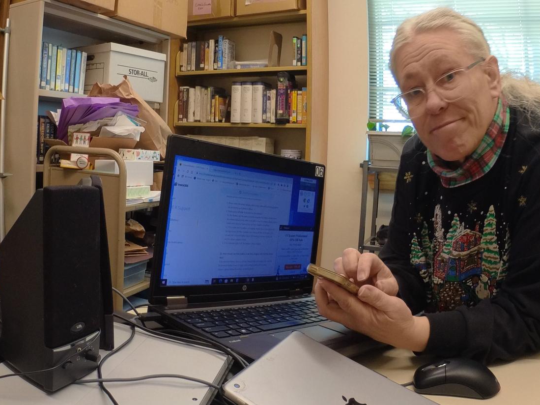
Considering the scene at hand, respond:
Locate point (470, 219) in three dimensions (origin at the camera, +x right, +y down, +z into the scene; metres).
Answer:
(0.40, 0.03, 0.86)

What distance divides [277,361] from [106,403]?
203 millimetres

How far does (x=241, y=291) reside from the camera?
85 centimetres

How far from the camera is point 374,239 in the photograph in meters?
2.76

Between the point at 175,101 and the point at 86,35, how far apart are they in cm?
77

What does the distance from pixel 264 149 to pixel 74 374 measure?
2.55 metres

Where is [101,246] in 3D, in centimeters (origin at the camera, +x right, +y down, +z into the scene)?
(-24, 6, 60)

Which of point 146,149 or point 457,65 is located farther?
point 146,149

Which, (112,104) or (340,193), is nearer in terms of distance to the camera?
(112,104)

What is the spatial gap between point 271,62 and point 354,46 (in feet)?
2.04

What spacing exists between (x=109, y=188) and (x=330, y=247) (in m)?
1.88

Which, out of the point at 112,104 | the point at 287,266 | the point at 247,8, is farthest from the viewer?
the point at 247,8

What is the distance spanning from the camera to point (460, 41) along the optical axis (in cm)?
82

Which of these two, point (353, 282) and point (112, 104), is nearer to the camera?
point (353, 282)

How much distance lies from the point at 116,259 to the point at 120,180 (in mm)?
310

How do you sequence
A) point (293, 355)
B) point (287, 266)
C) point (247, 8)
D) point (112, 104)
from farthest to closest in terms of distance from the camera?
point (247, 8), point (112, 104), point (287, 266), point (293, 355)

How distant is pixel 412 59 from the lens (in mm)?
832

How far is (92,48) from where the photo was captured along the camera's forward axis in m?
2.39

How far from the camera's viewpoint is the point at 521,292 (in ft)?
2.26

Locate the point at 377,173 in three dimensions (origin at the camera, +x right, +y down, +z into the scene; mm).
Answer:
(691, -189, 2749)

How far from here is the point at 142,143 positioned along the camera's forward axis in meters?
2.12

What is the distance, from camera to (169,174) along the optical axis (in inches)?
28.3

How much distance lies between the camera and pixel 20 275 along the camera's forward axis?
0.53 m
